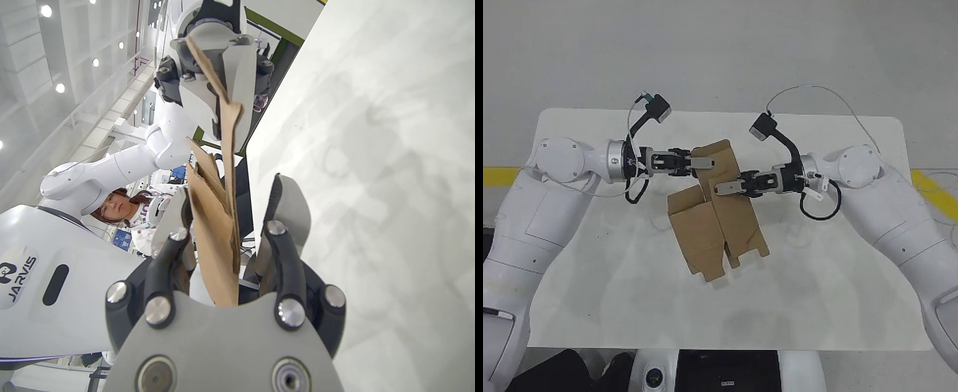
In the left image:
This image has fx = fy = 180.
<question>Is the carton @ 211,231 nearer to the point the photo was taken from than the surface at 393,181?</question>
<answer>Yes.</answer>
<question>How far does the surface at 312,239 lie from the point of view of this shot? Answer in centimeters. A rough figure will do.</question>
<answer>29 centimeters.</answer>
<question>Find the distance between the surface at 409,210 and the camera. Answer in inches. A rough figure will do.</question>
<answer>7 inches.</answer>
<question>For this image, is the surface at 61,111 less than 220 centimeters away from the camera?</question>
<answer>No.</answer>
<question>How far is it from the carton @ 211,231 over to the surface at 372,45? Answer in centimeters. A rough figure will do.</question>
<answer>35 centimeters.</answer>
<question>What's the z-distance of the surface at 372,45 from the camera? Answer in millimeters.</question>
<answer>240 millimeters.</answer>
